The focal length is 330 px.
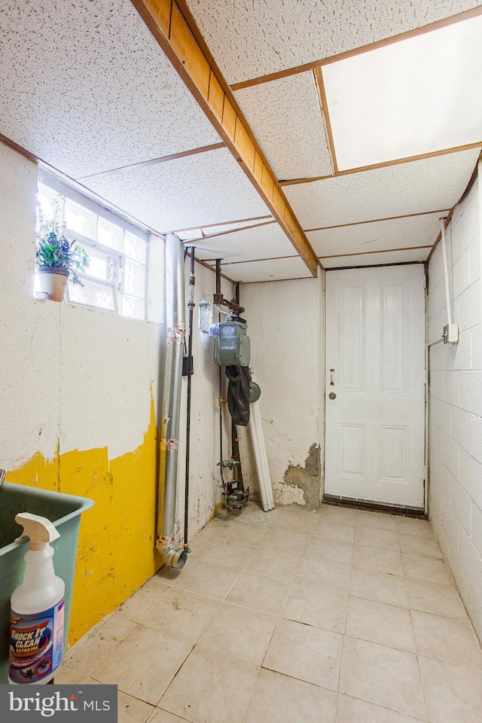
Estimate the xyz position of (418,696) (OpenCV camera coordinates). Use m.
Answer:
(0.70, 1.31, 1.29)

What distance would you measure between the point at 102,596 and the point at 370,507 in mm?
2389

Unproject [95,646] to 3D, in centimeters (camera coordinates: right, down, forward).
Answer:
(-66, 129, 149)

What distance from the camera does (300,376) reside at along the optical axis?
313 centimetres

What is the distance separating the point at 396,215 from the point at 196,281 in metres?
1.45

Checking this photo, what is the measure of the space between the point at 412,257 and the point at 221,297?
1.73m

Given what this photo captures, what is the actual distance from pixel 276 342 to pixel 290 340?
5.4 inches

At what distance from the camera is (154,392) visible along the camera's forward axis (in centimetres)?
205

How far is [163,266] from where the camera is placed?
215 cm

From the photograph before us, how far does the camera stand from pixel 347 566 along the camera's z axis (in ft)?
7.09

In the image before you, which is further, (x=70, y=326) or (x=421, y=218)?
(x=421, y=218)

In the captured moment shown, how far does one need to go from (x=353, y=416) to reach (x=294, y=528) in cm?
117

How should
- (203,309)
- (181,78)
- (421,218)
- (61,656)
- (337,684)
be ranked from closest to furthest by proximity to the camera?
(61,656)
(181,78)
(337,684)
(421,218)
(203,309)

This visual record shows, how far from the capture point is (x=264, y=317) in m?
3.29

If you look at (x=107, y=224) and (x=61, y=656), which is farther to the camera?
(x=107, y=224)

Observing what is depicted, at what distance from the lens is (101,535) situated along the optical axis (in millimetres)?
1638

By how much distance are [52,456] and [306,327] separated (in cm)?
235

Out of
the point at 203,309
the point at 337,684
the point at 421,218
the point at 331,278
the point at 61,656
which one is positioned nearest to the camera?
the point at 61,656

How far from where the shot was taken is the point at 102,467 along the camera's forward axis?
1650 millimetres

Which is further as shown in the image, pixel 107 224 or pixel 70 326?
pixel 107 224

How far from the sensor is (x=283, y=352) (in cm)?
321

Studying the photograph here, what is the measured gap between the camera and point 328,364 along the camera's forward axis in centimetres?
331

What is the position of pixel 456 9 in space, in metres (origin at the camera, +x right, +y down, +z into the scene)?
(0.56, -0.92, 0.86)
